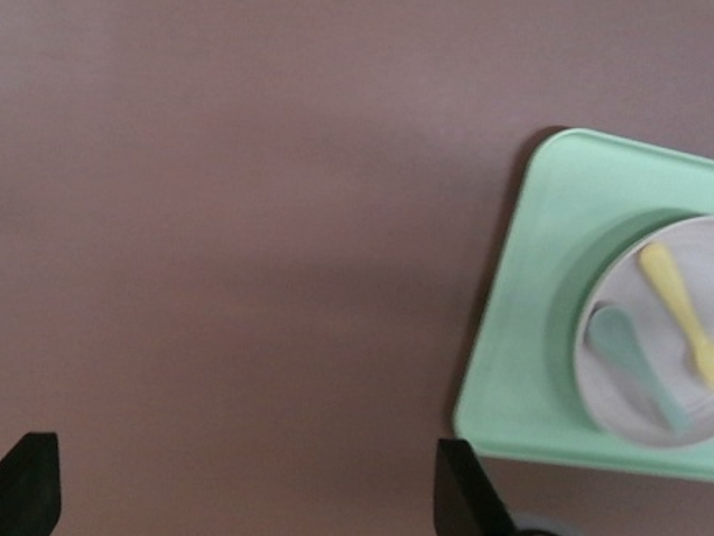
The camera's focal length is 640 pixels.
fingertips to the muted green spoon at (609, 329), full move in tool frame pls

right 26.5 centimeters / down 4.4 centimeters / forward 33.8 centimeters

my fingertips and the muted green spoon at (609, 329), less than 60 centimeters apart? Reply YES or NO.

YES

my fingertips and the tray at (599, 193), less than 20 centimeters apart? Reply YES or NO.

NO

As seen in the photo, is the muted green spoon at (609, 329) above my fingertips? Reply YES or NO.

YES

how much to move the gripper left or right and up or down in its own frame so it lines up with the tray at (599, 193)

right 24.8 centimeters / up 6.5 centimeters

